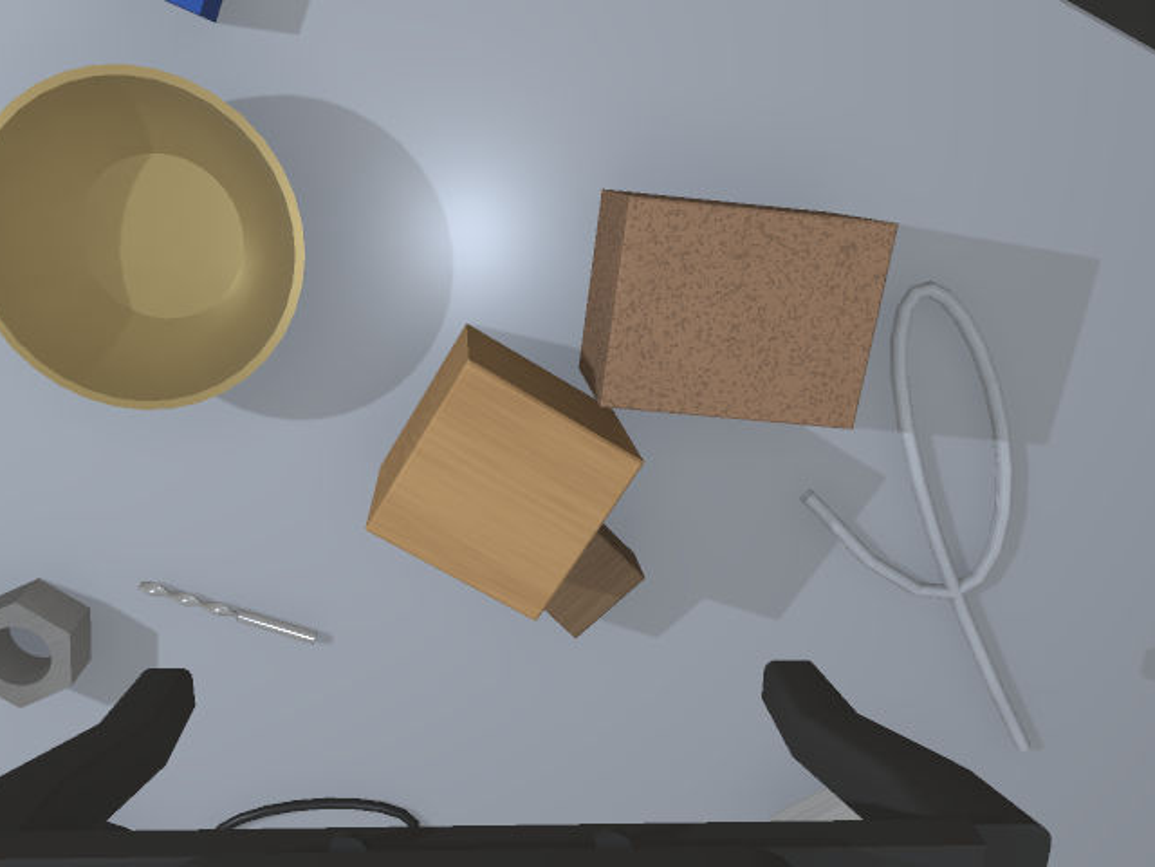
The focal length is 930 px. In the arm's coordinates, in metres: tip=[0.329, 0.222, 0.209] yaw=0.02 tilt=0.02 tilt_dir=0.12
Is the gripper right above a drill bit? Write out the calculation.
Drill bit: at (237, 615)
Where the gripper would land: (470, 479)
Error right in the picture ~ -0.091 m
Error up in the picture ~ -0.075 m
Picture right, in the arm's axes = (cos(yaw), sin(yaw)) = (cos(0.02), sin(0.02)) = (1.000, 0.020)
Picture up, in the arm's axes = (-sin(yaw), cos(yaw)) = (-0.020, 1.000)
Move = error right * picture right + error up * picture up = -0.091 * (1.000, 0.020) + (-0.075) * (-0.020, 1.000) = (-0.089, -0.077) m
Goal = tip + move = (0.329, 0.222) + (-0.089, -0.077) = (0.240, 0.145) m
Length of the move = sqrt((-0.089)**2 + (-0.077)**2) = 0.118 m
Lined up (within 0.02 m)? 0.118 >= 0.02, so no
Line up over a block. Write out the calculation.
Block: at (502, 474)
Where the gripper would land: (470, 479)
Error right in the picture ~ 0.010 m
Error up in the picture ~ 0.002 m
Picture right, in the arm's axes = (cos(yaw), sin(yaw)) = (cos(0.02), sin(0.02)) = (1.000, 0.020)
Picture up, in the arm's axes = (-sin(yaw), cos(yaw)) = (-0.020, 1.000)
Move = error right * picture right + error up * picture up = 0.010 * (1.000, 0.020) + 0.002 * (-0.020, 1.000) = (0.010, 0.002) m
Goal = tip + move = (0.329, 0.222) + (0.010, 0.002) = (0.339, 0.224) m
Length of the move = sqrt(0.010**2 + 0.002**2) = 0.010 m
Lined up before moving (within 0.02 m)? 0.010 < 0.02, so yes
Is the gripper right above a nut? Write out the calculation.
Nut: at (15, 663)
Where the gripper would land: (470, 479)
Error right in the picture ~ -0.175 m
Error up in the picture ~ -0.092 m
Picture right, in the arm's axes = (cos(yaw), sin(yaw)) = (cos(0.02), sin(0.02)) = (1.000, 0.020)
Picture up, in the arm's axes = (-sin(yaw), cos(yaw)) = (-0.020, 1.000)
Move = error right * picture right + error up * picture up = -0.175 * (1.000, 0.020) + (-0.092) * (-0.020, 1.000) = (-0.173, -0.096) m
Goal = tip + move = (0.329, 0.222) + (-0.173, -0.096) = (0.156, 0.126) m
Length of the move = sqrt((-0.173)**2 + (-0.096)**2) = 0.198 m
Lined up (within 0.02 m)? 0.198 >= 0.02, so no
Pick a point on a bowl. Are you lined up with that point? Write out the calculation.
Bowl: at (132, 237)
Where the gripper would land: (470, 479)
Error right in the picture ~ -0.114 m
Error up in the picture ~ 0.068 m
Picture right, in the arm's axes = (cos(yaw), sin(yaw)) = (cos(0.02), sin(0.02)) = (1.000, 0.020)
Picture up, in the arm's axes = (-sin(yaw), cos(yaw)) = (-0.020, 1.000)
Move = error right * picture right + error up * picture up = -0.114 * (1.000, 0.020) + 0.068 * (-0.020, 1.000) = (-0.115, 0.066) m
Goal = tip + move = (0.329, 0.222) + (-0.115, 0.066) = (0.214, 0.288) m
Length of the move = sqrt((-0.115)**2 + 0.066**2) = 0.133 m
Lined up (within 0.02 m)? 0.133 >= 0.02, so no
